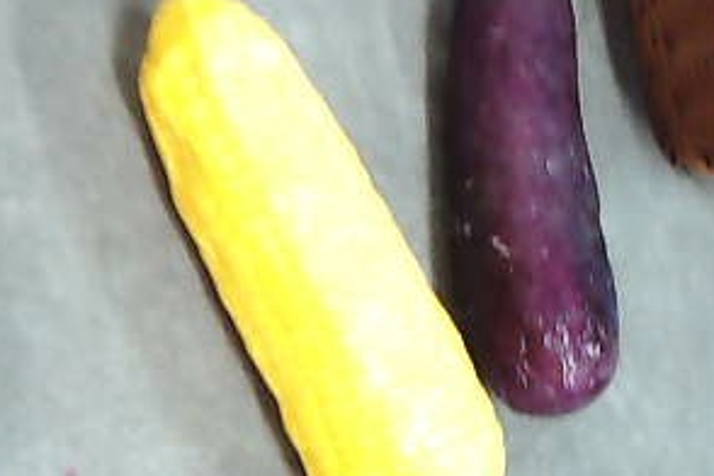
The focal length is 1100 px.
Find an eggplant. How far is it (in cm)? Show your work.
Pixel: (528, 159)
Edge pixels: (441, 127), (581, 110)
Span in pixels = √((581 − 441)² + (127 − 110)²) = 141 px
Actual span ≈ 3.8 cm
Distance = focal length × actual span / span in pixels = 1100 × 3.8 / 141 = 29.6 cm
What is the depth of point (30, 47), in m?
0.224
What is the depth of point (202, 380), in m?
0.241
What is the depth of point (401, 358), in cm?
23.0
